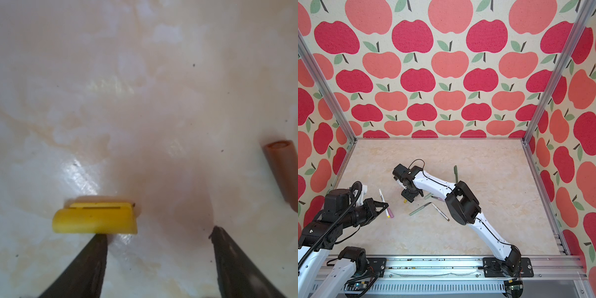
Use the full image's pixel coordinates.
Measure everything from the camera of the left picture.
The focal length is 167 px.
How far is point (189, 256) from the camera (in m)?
0.105
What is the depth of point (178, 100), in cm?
8.4
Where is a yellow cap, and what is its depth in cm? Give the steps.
Pixel: (94, 219)
Edges: (53, 217), (135, 218)
Size in the image = √((135 − 53)² + (218 − 217)²) = 82 px
True size ≈ 4.4 cm
Depth = focal length × true size / size in the image = 167 × 4.4 / 82 = 9.0 cm
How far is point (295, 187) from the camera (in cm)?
9.1
